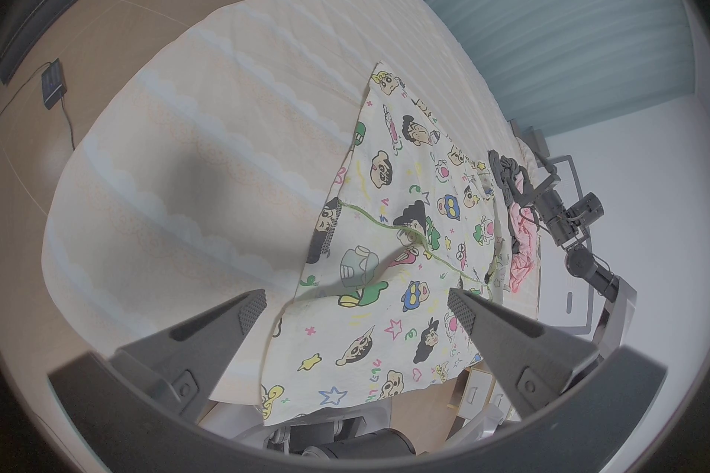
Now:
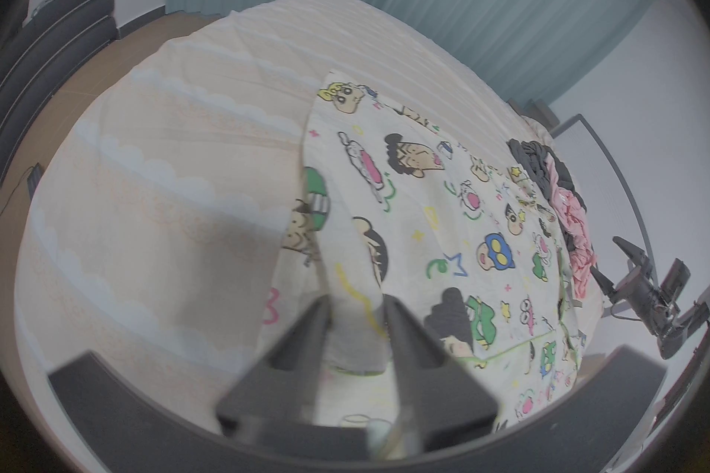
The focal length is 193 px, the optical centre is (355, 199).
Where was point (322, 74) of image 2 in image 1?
[375, 62]
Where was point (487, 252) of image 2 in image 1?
[444, 204]
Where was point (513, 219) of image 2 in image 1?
[469, 196]
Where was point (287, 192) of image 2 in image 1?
[352, 127]
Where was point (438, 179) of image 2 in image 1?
[427, 150]
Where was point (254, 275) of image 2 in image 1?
[334, 159]
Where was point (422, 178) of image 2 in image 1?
[418, 146]
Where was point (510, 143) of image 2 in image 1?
[490, 152]
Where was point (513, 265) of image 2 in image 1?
[458, 219]
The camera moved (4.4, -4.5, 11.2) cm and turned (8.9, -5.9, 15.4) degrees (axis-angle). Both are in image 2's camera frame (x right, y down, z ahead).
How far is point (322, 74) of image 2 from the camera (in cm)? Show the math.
Same point in image 1: (375, 62)
Lens distortion: too large to triangulate
Depth by eye: about 19.3 cm
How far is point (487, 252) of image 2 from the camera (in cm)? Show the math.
Same point in image 1: (444, 204)
Lens distortion: too large to triangulate
Depth by eye: about 16.8 cm
